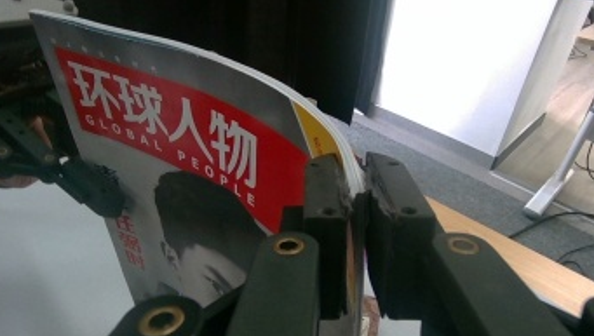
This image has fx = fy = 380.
<question>I want to know how far pixel (215, 40) is from the camera. Round it.</question>
<answer>About 170 cm.</answer>
<question>Pick the farther one: pixel (424, 68) or pixel (513, 0).</question>
<answer>Farther: pixel (424, 68)</answer>
<question>How much distance separates the camera from pixel (206, 272)? Round it.</question>
<answer>Looks like 21 cm.</answer>
<question>Find out if pixel (570, 98) is farther than 600 cm from the camera</question>
<answer>no</answer>
<question>Estimate how far from the lens pixel (392, 100) is. Round it.</question>
<answer>Roughly 207 cm.</answer>
<question>I'd like the distance from the camera to pixel (213, 251). Round it.</question>
<answer>Roughly 20 cm from the viewpoint.</answer>
<question>distance from pixel (392, 100) to pixel (215, 40)? Round it.</question>
<answer>About 99 cm apart.</answer>
